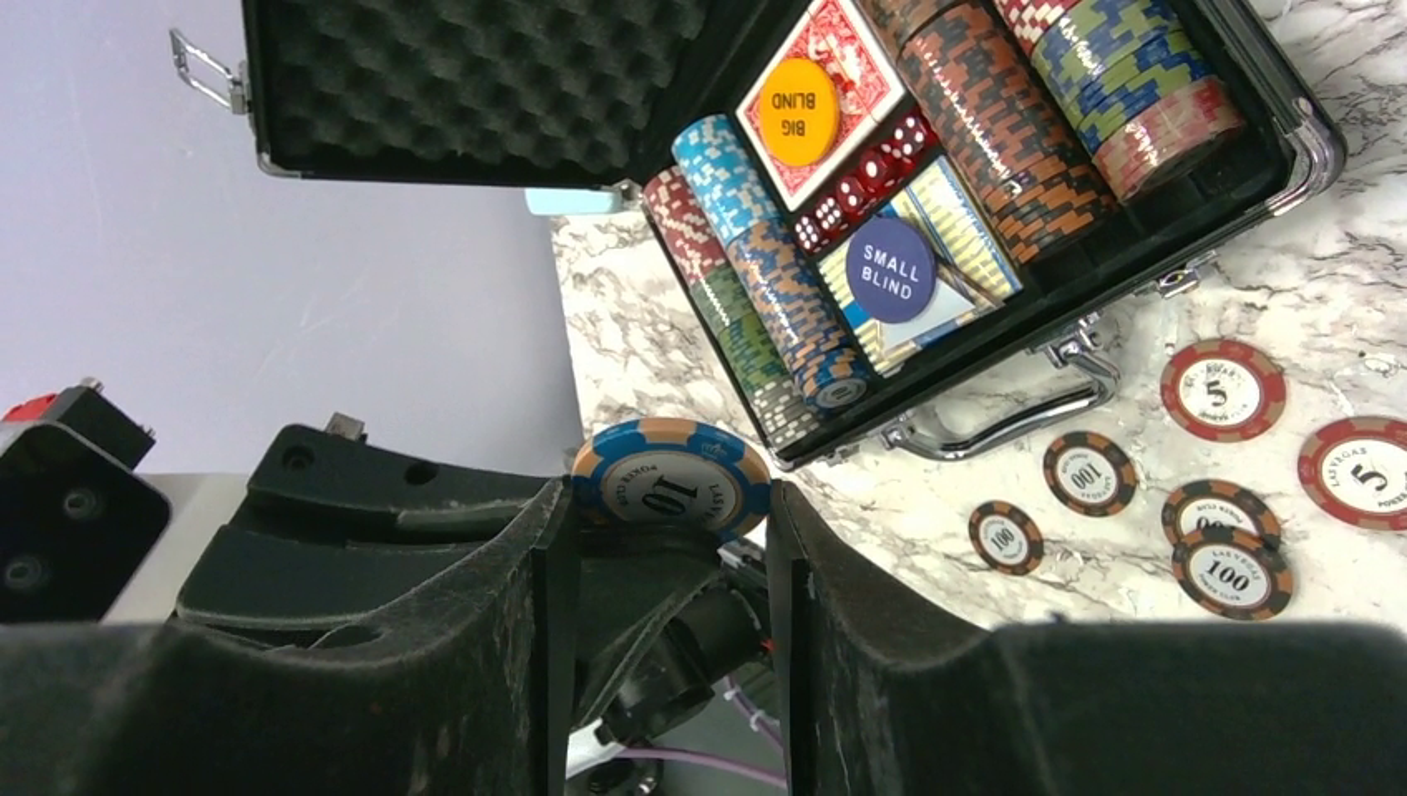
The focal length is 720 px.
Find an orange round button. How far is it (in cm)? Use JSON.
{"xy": [798, 100], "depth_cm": 33.9}
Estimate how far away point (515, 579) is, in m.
0.091
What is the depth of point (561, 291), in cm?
72.0
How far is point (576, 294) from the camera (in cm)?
65.3
